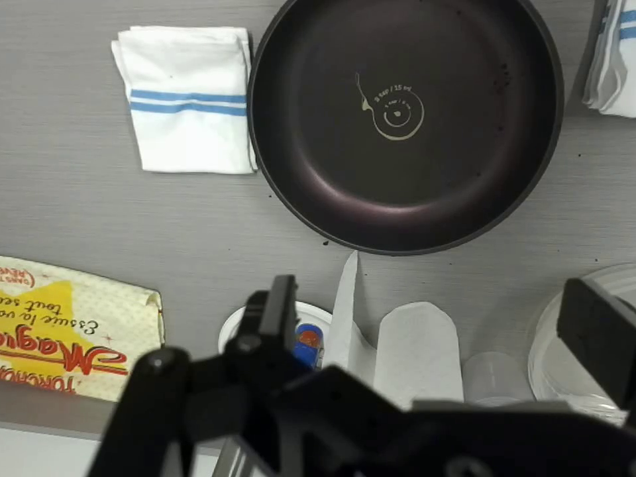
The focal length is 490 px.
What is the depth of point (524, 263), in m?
0.60
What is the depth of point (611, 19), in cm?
45.3
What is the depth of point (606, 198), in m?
0.55
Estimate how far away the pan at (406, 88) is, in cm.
48.8
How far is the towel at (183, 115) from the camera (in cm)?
55.5
